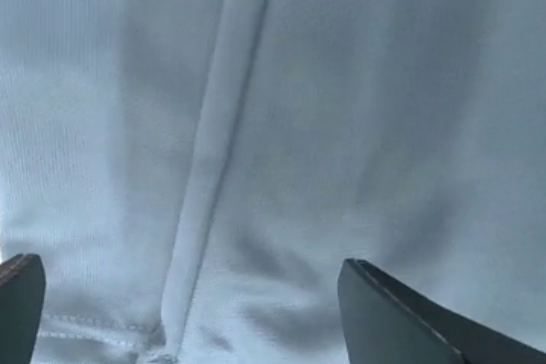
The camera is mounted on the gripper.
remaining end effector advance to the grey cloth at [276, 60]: 4.9 cm
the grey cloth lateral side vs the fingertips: Right
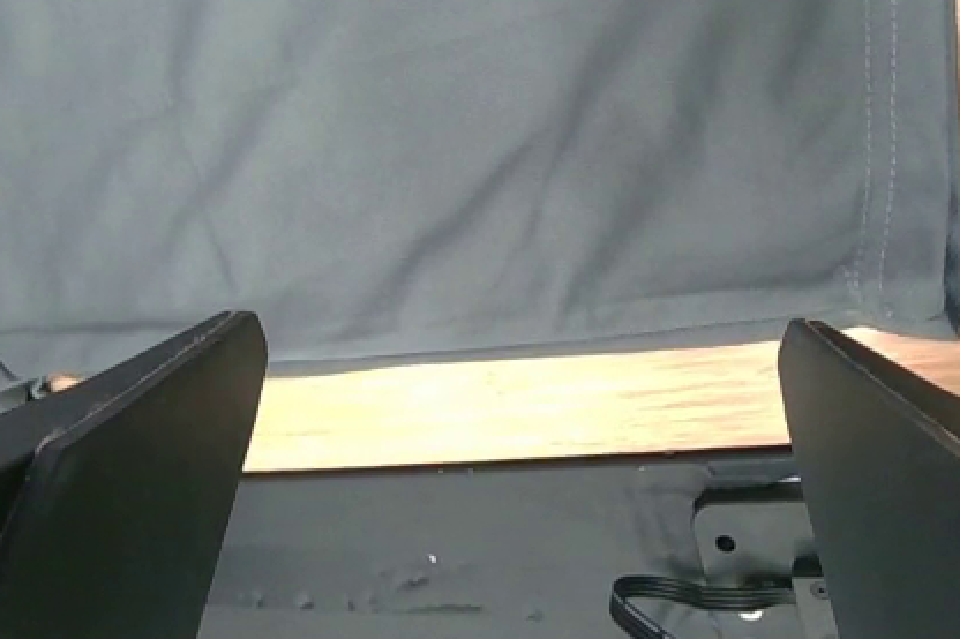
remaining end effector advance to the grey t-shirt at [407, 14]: 14.4 cm
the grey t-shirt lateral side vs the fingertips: Left
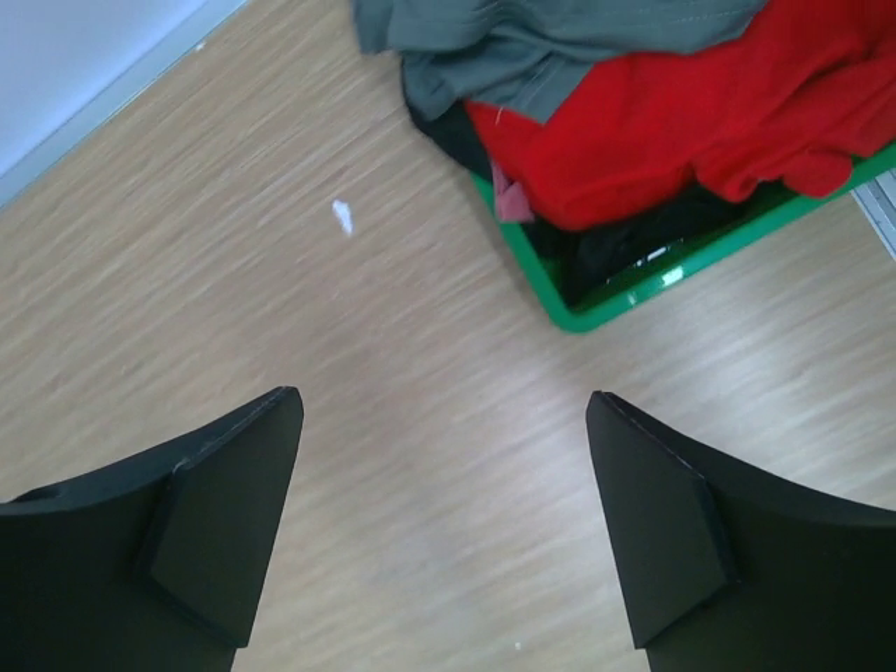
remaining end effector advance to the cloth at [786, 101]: 17.8 cm
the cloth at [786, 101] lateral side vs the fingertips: Right
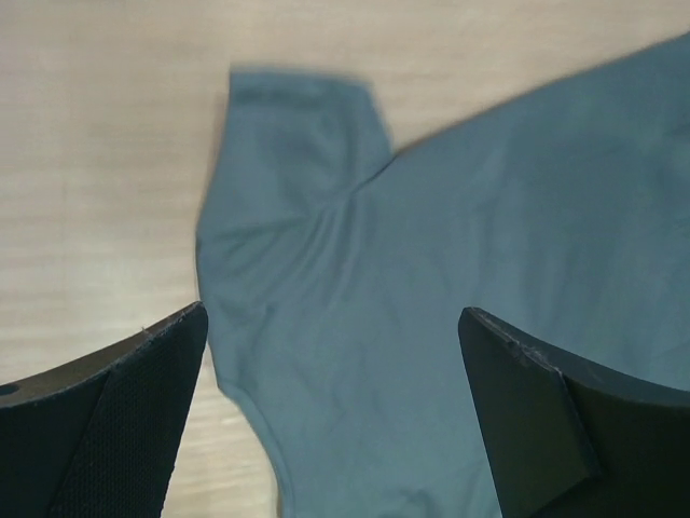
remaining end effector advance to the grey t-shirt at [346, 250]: 16.9 cm
